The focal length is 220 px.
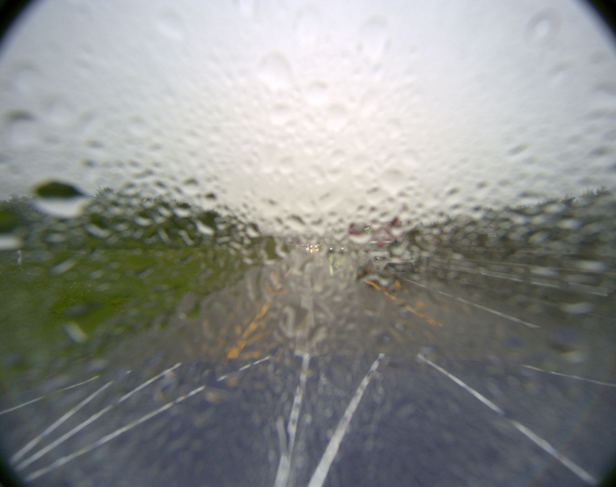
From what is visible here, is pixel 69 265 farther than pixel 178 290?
Yes

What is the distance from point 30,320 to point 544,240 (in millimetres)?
53480

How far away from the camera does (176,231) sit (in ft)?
163

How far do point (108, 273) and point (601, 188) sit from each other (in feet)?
179

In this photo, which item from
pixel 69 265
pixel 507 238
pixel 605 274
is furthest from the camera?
pixel 507 238

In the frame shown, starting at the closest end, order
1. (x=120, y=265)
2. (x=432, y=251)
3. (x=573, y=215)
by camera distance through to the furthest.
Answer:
(x=120, y=265)
(x=432, y=251)
(x=573, y=215)

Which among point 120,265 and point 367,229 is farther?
point 367,229

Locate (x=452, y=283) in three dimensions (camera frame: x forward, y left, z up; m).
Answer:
(7.96, -5.28, -1.39)

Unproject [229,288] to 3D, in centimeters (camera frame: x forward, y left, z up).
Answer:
(844, 310, -167)

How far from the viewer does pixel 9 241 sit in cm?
4386

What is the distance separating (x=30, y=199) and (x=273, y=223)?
64084mm

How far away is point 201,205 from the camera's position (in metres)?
67.0

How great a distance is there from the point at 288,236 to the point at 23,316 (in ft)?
42.7

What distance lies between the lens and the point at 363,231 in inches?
1411

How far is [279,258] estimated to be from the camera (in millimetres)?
24489

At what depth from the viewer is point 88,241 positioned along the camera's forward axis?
134 ft

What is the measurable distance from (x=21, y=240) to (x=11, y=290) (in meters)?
60.8

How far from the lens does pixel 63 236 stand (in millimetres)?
44199

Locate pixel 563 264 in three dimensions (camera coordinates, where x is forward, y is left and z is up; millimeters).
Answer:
(11541, -13552, -1003)

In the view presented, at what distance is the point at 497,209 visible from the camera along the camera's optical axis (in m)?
43.8

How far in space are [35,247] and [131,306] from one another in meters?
62.4

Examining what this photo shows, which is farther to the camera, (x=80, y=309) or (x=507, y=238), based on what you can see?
(x=507, y=238)

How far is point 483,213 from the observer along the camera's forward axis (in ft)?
157
